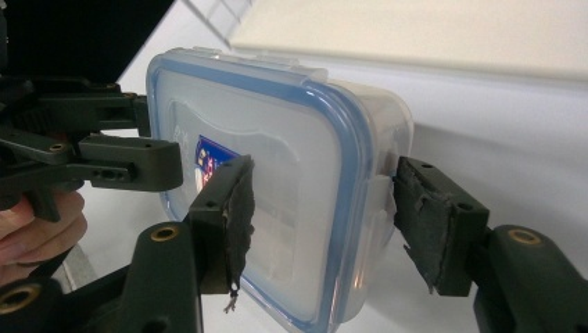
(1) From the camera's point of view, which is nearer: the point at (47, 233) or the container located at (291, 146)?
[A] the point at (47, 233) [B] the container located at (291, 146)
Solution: [B]
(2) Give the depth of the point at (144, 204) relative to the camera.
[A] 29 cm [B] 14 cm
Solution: [A]
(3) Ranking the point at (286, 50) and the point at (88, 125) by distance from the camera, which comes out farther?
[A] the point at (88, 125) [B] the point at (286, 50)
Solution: [B]
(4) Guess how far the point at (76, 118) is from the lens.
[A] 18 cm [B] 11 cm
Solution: [A]
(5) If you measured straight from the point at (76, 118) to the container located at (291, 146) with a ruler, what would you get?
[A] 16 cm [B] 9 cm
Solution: [A]
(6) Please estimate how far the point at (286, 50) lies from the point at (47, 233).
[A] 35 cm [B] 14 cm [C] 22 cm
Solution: [C]
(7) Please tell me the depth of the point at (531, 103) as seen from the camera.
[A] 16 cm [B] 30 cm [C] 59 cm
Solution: [A]
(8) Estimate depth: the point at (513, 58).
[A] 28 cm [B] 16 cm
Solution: [B]
